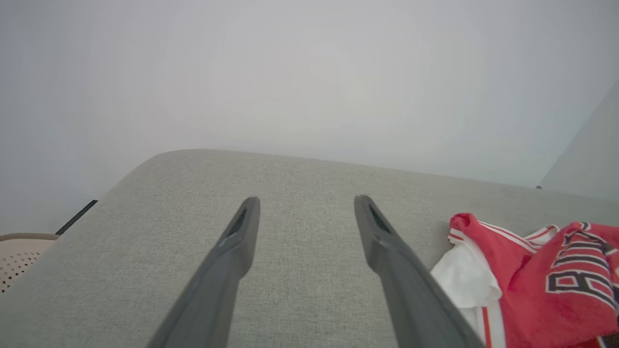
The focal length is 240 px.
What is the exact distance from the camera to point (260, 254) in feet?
0.843

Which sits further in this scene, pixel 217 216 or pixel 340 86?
pixel 340 86

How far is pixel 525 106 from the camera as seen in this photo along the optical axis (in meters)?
0.548

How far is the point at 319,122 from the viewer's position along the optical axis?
0.565 meters

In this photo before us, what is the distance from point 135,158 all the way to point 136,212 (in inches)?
15.68

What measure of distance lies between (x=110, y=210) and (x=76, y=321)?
0.152m

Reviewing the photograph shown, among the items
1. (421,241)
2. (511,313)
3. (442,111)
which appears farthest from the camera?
(442,111)

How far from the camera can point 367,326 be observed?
0.205m

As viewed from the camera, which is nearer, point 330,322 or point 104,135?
point 330,322

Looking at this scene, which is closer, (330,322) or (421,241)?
(330,322)

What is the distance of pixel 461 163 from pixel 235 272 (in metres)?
0.711

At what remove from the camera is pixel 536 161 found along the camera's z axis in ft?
2.079

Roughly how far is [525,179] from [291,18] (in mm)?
767

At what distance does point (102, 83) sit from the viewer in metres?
0.513

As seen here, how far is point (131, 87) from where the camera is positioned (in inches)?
20.41

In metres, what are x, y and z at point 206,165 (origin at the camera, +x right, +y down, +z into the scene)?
(-0.175, -0.006, 0.410)

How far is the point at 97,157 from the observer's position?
617 millimetres

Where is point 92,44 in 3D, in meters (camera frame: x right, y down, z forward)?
(-0.448, -0.258, 0.469)

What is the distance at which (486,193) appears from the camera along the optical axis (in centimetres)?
39.5

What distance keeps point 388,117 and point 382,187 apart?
9.61 inches

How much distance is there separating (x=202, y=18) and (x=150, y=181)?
12.67 inches

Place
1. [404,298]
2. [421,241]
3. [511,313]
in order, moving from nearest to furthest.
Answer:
[404,298] → [511,313] → [421,241]

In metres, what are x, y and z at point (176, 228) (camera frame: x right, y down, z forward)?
(-0.157, 0.072, 0.282)
